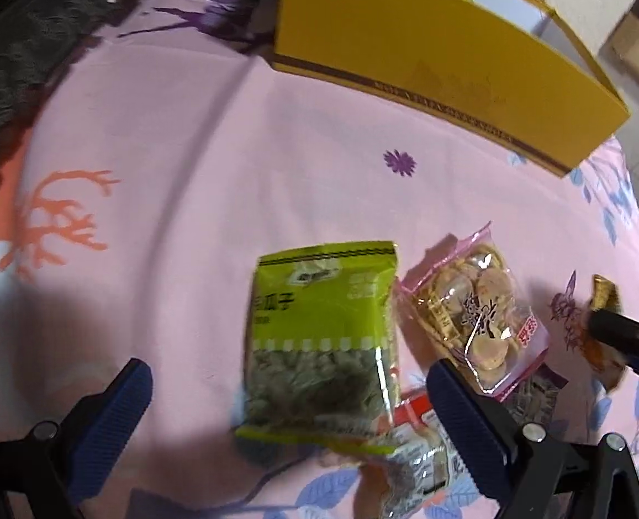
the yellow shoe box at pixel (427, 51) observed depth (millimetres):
219
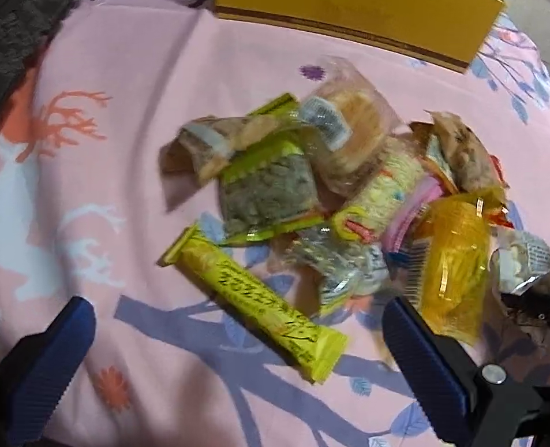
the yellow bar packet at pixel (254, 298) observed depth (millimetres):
225
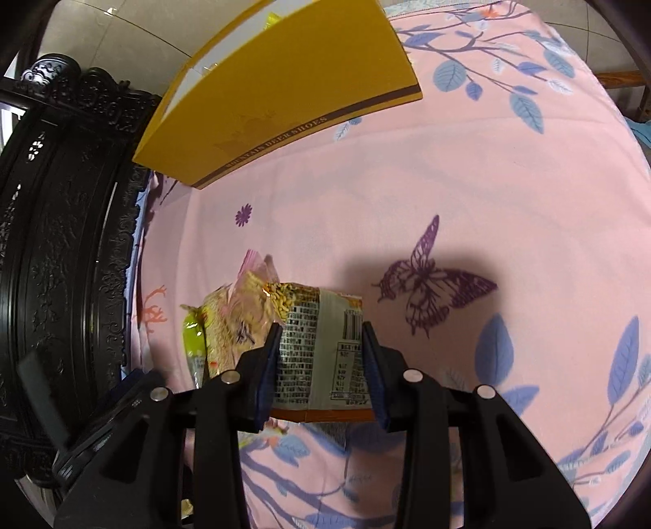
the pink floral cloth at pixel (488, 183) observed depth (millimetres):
135
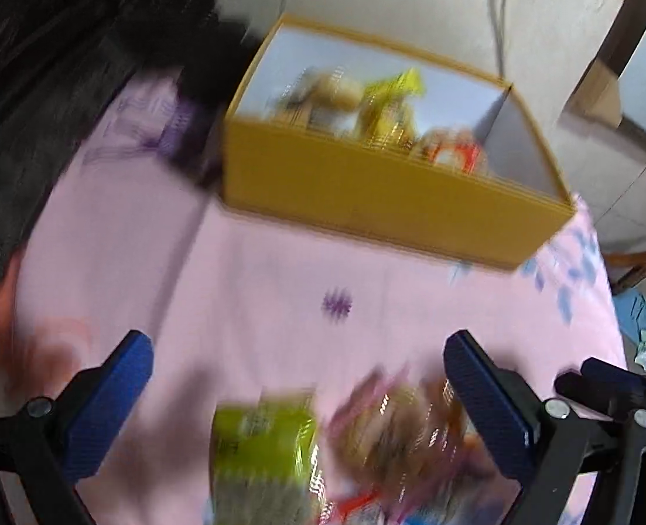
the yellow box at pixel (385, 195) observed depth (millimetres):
292
